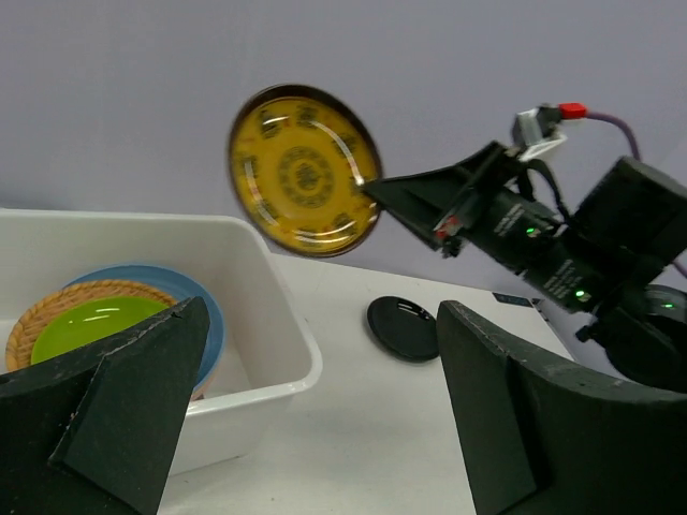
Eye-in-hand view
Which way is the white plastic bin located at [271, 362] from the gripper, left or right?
left

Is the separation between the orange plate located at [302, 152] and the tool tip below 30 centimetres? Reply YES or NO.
YES

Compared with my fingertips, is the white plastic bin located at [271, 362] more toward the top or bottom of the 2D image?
bottom

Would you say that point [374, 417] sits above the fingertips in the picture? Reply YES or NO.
NO

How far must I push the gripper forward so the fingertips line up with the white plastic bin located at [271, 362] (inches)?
5.3

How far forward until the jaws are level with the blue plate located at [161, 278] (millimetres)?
229

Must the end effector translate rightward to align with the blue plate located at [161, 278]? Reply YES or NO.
NO

